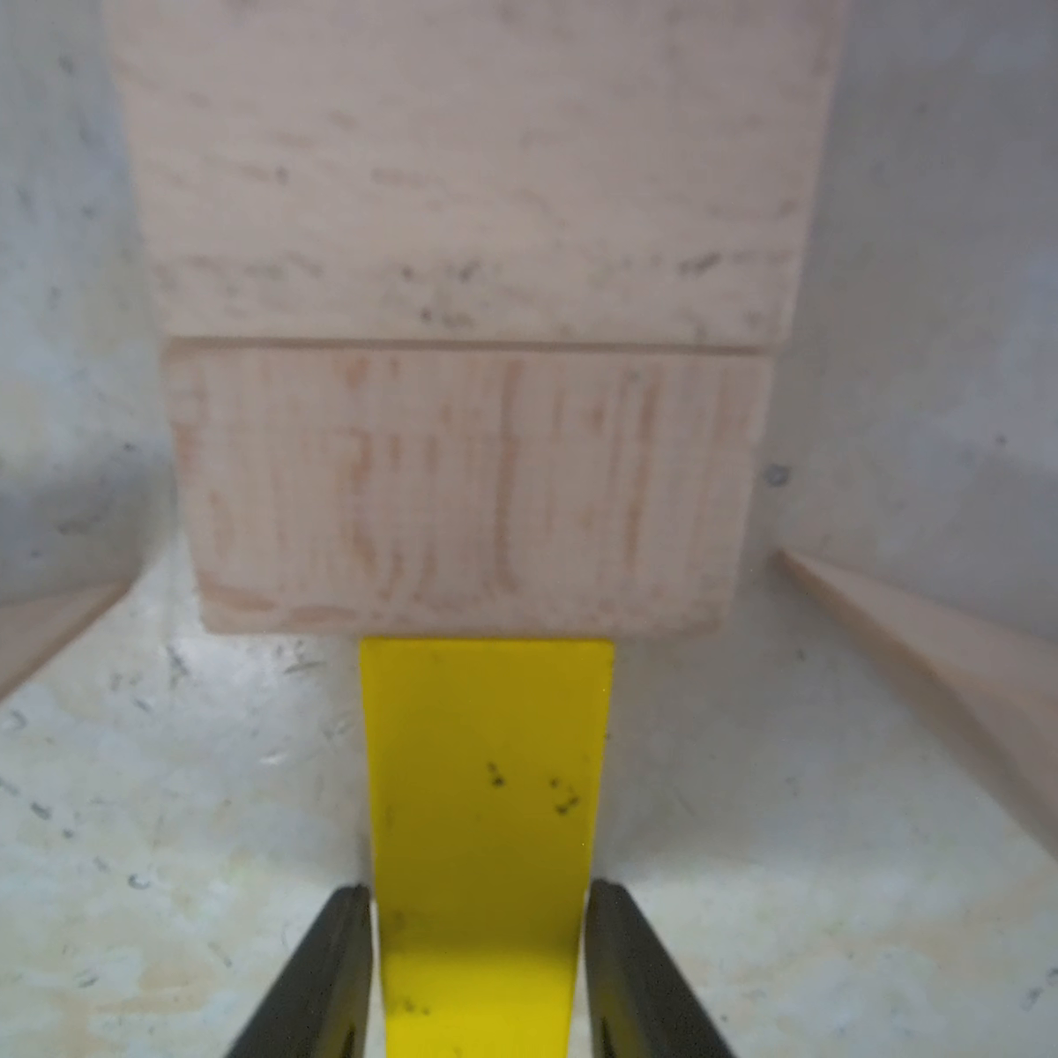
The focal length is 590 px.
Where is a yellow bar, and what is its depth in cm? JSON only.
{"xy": [487, 714], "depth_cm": 7.1}
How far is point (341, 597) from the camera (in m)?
0.066
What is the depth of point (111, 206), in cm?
6.3
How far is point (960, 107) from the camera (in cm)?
6.1
